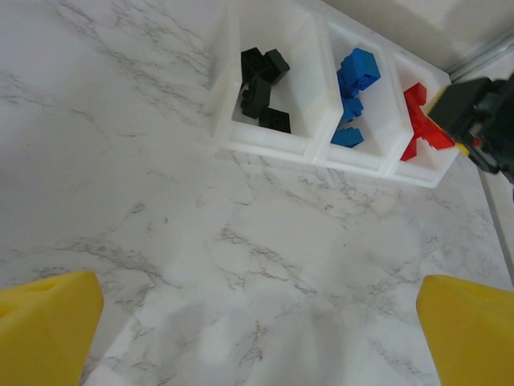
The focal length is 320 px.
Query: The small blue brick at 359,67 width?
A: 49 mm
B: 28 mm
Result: A: 49 mm
